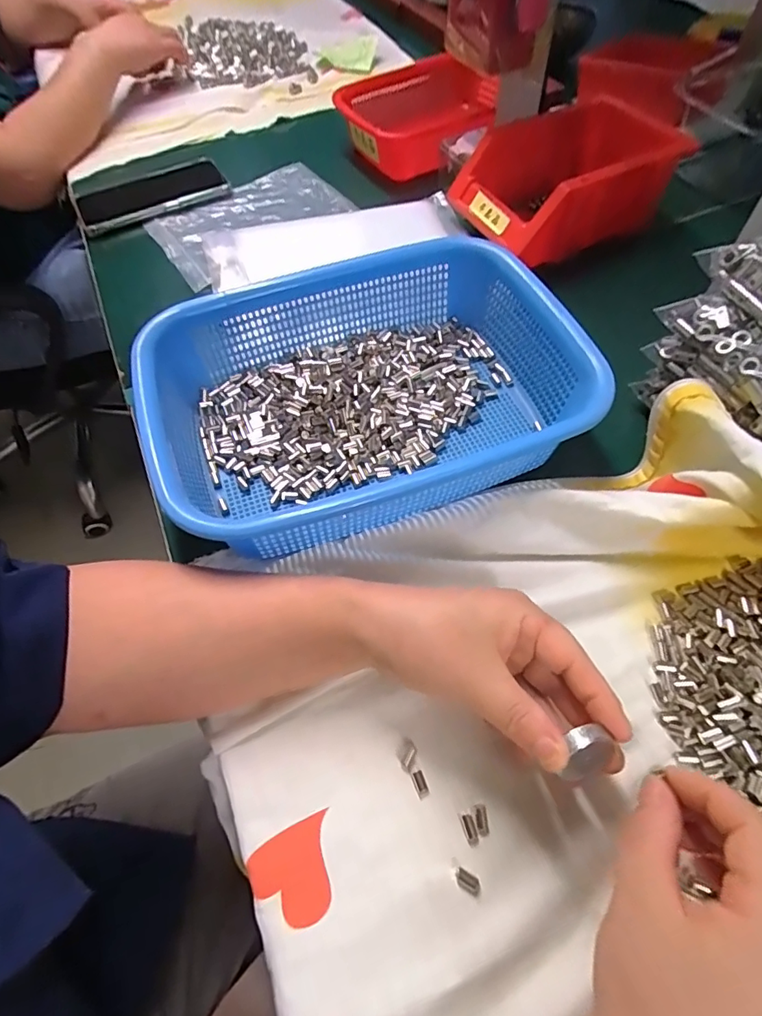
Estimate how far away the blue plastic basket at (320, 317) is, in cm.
35.7
